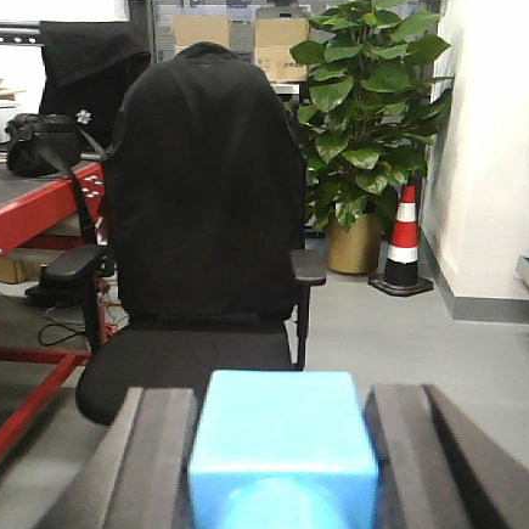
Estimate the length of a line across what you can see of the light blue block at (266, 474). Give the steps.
Actual span ~ 2.7 cm
Endpoints: (187, 474), (377, 474)
Span in pixels = 377 - 187 = 190 px
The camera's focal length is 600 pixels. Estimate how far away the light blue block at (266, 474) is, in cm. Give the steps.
Depth = focal length * actual span / span in pixels = 600 * 2.7 / 190 = 8.5 cm
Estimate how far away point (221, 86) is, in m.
1.481
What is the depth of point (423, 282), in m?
2.883
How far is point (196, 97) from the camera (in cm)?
144.7
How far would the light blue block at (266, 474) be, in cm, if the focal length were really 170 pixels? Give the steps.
Depth = focal length * actual span / span in pixels = 170 * 2.7 / 190 = 2.4 cm
